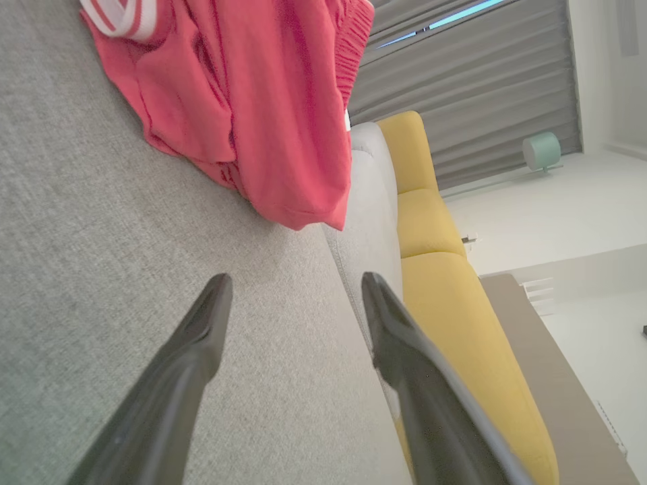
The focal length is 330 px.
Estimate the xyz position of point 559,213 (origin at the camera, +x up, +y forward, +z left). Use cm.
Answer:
(19.6, 237.1, -162.1)

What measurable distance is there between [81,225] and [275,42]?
11.6cm

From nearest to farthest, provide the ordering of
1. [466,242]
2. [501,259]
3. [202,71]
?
[202,71] → [501,259] → [466,242]

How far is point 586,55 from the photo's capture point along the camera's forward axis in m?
3.08

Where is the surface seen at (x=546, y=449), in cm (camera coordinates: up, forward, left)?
(-48.0, 75.9, -51.6)

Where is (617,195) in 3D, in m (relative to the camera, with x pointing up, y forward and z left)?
(0.326, 2.365, -2.017)

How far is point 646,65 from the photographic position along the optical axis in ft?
8.86

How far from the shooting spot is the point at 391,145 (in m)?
2.80

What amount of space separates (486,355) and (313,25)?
1089mm

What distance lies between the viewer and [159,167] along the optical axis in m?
0.17

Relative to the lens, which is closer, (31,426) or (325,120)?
(31,426)

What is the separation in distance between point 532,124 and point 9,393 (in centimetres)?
412.3

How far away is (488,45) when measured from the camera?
3.20 metres

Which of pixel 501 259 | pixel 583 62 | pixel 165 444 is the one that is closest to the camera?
pixel 165 444

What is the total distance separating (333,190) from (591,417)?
4.383 feet

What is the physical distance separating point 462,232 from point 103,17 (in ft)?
8.88

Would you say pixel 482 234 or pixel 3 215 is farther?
pixel 482 234

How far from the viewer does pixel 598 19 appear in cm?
296.5

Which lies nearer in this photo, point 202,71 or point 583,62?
point 202,71

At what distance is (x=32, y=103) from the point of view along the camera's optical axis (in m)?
0.12

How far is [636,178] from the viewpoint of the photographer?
98.96 inches

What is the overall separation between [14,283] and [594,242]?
243.6cm

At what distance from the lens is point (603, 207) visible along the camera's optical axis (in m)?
2.28
